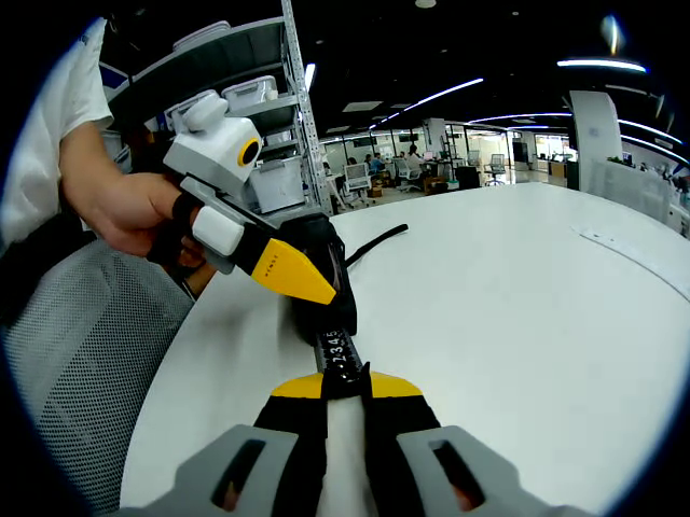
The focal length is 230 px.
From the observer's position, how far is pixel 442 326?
0.153 m

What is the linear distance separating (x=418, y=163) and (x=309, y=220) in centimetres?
538.2

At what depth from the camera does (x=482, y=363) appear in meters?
0.113

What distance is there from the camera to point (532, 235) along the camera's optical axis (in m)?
0.253

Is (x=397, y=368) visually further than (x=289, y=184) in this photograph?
No

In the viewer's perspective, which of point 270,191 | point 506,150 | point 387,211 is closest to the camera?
point 387,211

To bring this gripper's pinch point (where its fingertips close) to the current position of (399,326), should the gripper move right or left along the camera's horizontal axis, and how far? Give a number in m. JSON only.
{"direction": "right", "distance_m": 0.034}

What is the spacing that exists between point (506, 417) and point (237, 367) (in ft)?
0.600

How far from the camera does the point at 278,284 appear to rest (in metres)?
0.136

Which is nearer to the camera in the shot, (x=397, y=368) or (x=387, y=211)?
(x=397, y=368)

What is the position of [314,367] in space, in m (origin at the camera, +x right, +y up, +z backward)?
(-0.023, -0.069, -0.143)

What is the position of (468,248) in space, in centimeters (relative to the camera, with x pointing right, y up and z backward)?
(15.1, 2.2, -26.0)

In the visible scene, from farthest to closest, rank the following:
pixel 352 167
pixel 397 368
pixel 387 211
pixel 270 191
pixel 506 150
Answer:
pixel 506 150, pixel 352 167, pixel 270 191, pixel 387 211, pixel 397 368

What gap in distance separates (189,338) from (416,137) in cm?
648.6

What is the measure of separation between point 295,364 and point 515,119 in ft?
24.255

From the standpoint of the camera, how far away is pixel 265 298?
247 mm

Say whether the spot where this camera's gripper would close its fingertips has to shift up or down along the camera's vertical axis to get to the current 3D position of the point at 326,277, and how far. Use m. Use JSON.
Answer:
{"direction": "up", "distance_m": 0.054}

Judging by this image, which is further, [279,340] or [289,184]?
[289,184]

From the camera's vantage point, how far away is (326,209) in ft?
3.236

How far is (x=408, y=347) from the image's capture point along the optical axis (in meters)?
0.144

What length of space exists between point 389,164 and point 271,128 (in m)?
4.799

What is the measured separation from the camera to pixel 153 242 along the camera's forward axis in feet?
0.495

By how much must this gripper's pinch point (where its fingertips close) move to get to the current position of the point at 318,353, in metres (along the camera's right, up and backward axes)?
(-0.023, 0.005, -0.012)

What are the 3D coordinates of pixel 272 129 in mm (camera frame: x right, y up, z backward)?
(-491, 877, -1219)

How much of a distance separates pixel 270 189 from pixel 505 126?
6.947 meters

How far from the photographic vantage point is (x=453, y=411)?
0.301ft

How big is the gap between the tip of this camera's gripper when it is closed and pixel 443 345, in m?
0.061
